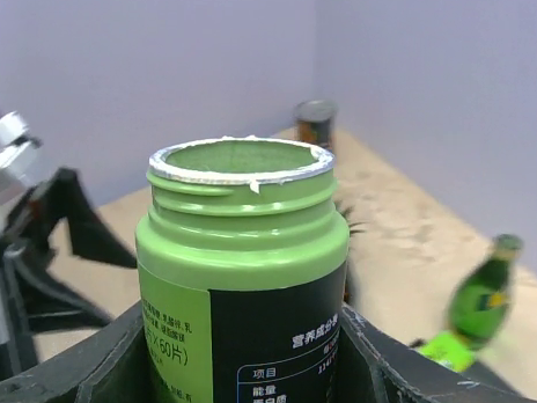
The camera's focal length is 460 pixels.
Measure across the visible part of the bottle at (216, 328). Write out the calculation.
Physical size ≈ 4.4 cm
Endpoints: (145, 328), (339, 328)
Size in the image = 339 - 145 = 194 px
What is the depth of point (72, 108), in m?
0.78
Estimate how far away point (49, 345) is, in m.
0.69
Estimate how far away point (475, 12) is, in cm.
59.8
